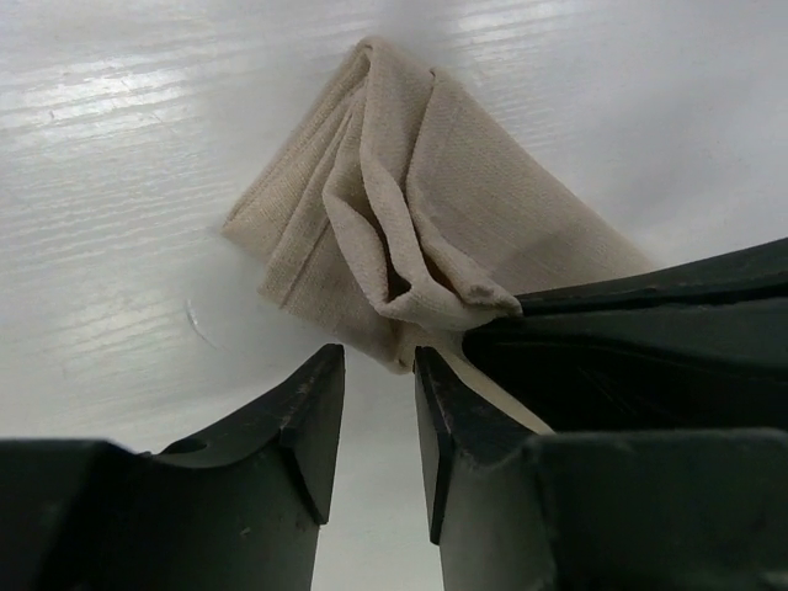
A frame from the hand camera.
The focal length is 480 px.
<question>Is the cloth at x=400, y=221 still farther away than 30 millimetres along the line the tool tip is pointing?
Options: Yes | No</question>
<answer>No</answer>
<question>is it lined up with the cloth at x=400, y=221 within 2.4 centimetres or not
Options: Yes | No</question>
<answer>No</answer>
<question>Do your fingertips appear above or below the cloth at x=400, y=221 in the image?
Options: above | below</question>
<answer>below</answer>
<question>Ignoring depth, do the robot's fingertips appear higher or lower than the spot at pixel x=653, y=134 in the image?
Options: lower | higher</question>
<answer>lower</answer>
